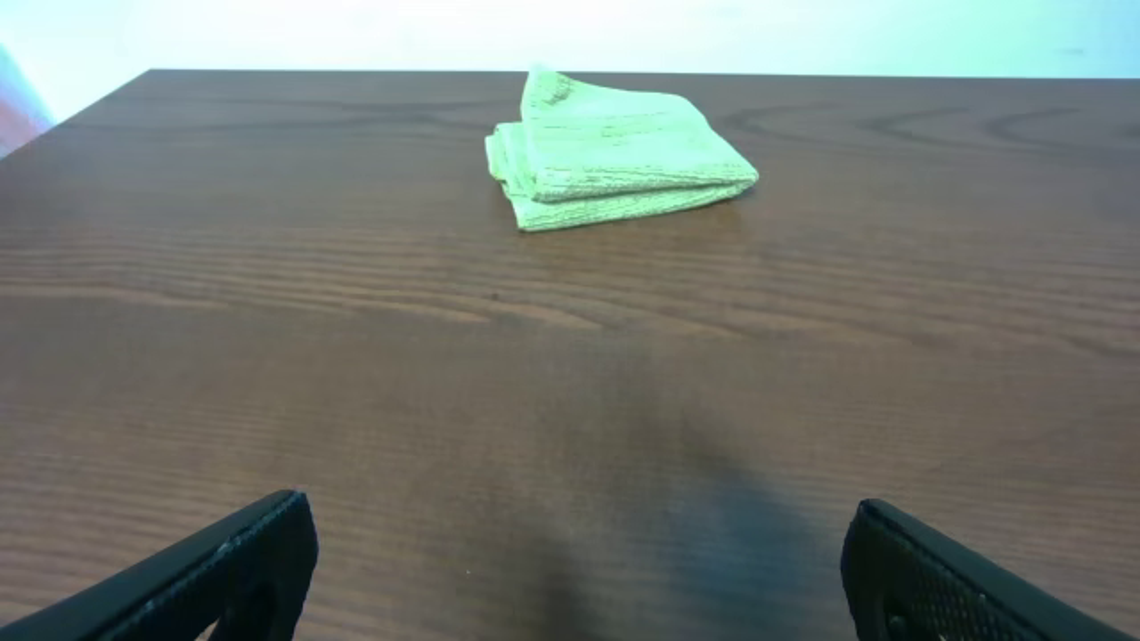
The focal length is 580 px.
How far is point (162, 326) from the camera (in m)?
0.324
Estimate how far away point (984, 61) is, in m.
0.529
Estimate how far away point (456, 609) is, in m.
0.211
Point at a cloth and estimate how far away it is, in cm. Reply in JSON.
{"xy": [615, 154], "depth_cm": 37.5}
